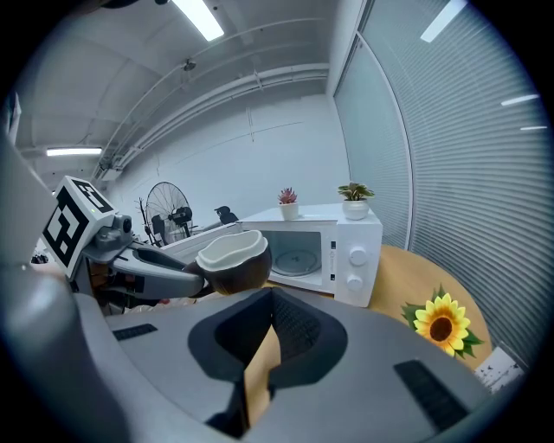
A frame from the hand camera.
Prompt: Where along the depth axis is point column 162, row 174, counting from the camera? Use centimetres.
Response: 241.2cm

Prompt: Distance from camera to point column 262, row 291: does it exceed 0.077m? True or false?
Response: True

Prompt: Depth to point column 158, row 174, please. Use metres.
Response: 2.429m

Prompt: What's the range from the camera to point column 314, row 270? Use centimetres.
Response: 43.7cm

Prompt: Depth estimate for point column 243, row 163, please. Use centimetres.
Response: 210.0cm

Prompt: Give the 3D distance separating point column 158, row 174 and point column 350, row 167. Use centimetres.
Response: 397.7cm

